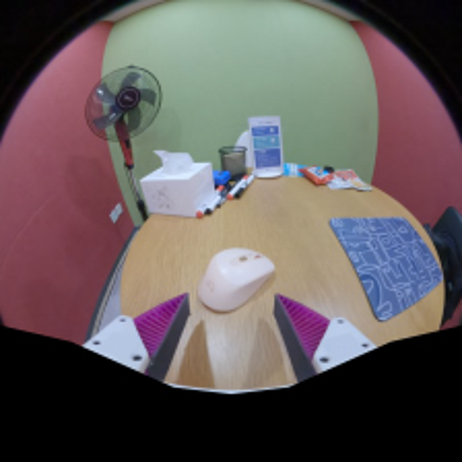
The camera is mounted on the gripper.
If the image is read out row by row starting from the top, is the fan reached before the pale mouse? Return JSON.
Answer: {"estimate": "yes"}
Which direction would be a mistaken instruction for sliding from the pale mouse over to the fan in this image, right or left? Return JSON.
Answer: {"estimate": "right"}
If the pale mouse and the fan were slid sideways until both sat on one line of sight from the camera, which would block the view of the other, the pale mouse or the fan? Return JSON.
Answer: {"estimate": "the pale mouse"}
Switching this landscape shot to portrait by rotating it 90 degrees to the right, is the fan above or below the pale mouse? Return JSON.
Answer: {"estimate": "above"}
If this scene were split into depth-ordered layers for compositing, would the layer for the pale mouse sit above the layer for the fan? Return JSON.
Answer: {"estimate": "yes"}
